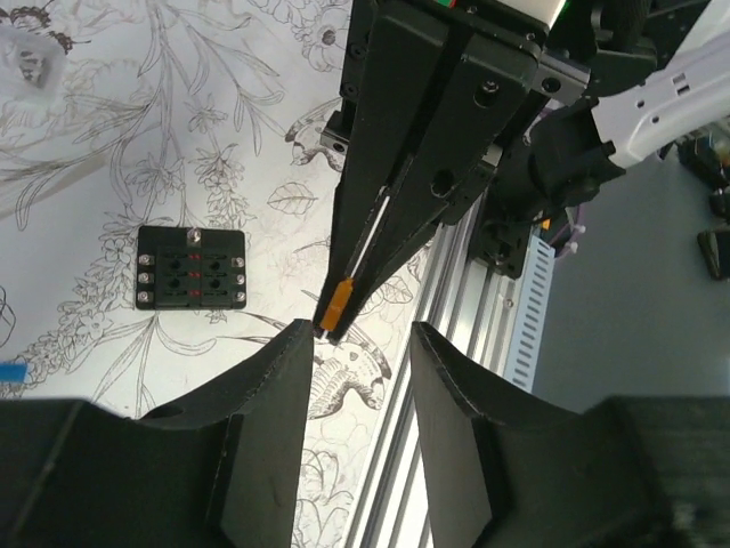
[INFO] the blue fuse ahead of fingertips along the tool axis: 6.3 centimeters
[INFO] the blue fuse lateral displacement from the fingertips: 23.9 centimeters left
